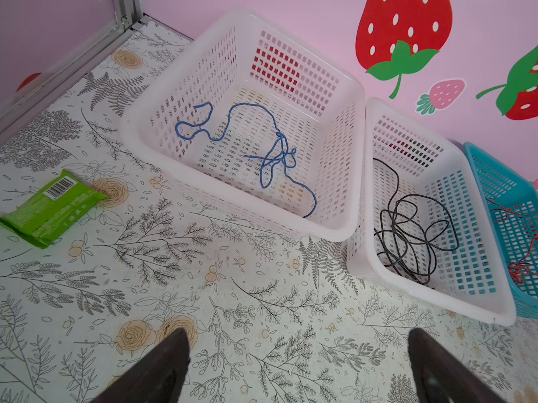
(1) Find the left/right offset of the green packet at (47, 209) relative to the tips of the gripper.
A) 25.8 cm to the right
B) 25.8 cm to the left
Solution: B) 25.8 cm to the left
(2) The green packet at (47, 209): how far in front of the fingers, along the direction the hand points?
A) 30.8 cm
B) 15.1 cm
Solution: B) 15.1 cm
